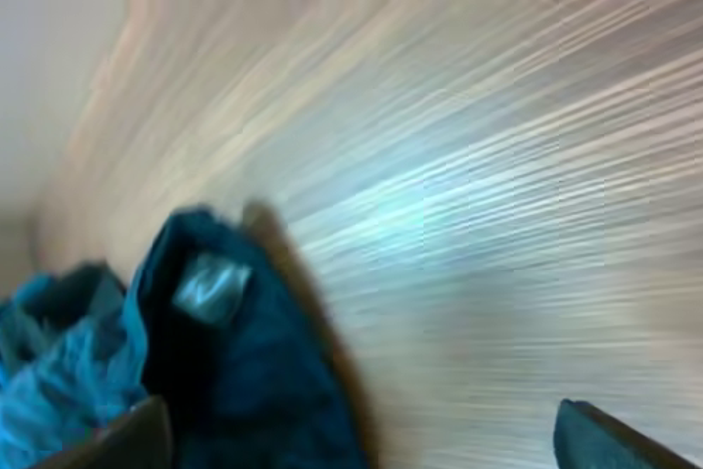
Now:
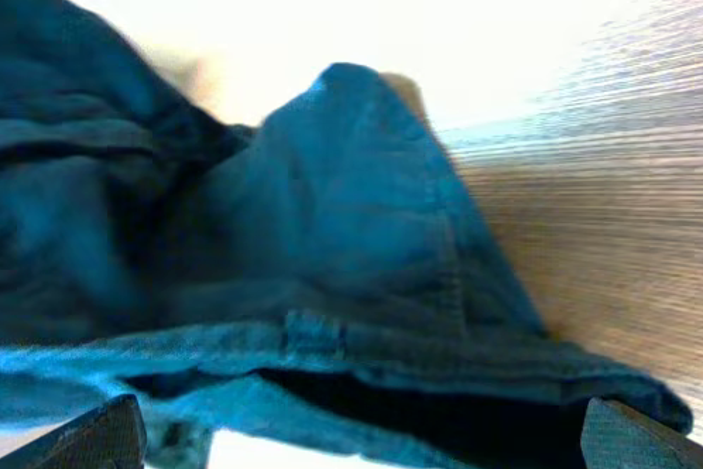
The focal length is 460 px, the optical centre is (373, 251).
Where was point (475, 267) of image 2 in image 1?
[320, 357]
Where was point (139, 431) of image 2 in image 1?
on the gripper
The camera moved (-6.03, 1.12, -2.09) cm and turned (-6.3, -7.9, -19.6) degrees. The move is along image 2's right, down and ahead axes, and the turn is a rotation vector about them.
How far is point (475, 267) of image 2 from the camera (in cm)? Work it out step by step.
Match in image 1: (320, 357)
Lens distortion: small
Corrected for the turn = (320, 357) rotated by (6.3, 7.9, 19.6) degrees = (360, 292)
Parallax in x = 360 - 475 = -115 px
Pixels from centre = 360 - 373 = -13 px
Depth = (focal length * move right - pixels from centre * move ahead) / parallax = (460 * (-6.03) - (-13) * (-2.09)) / (-115) = (-2773.8 - 27.17) / (-115) = -2800.97 / (-115) = 24.4 cm
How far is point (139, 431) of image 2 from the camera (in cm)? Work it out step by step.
Match in image 1: it moves with the camera, so can't triangulate
Estimated depth ≈ 9.2 cm
